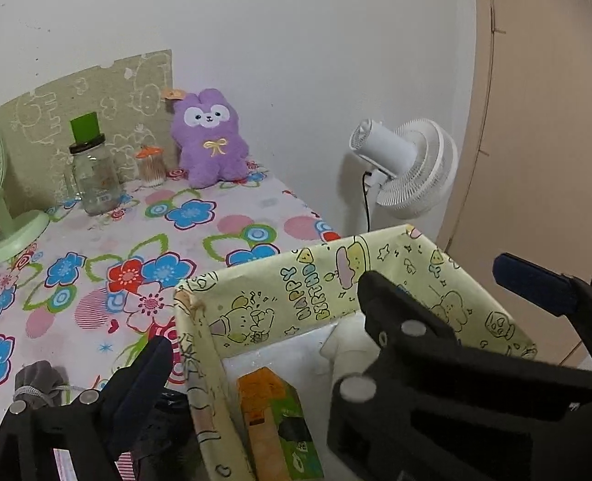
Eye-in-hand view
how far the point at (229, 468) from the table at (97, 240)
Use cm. 42.2 cm
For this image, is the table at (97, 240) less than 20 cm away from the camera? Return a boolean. False
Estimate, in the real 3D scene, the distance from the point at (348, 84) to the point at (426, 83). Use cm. 34.5 cm
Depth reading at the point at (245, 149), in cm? 54.2 cm
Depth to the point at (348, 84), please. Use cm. 69.4 cm
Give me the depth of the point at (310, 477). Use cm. 11.4 cm
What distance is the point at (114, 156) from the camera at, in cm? 52.1 cm
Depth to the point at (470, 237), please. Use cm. 107.5 cm
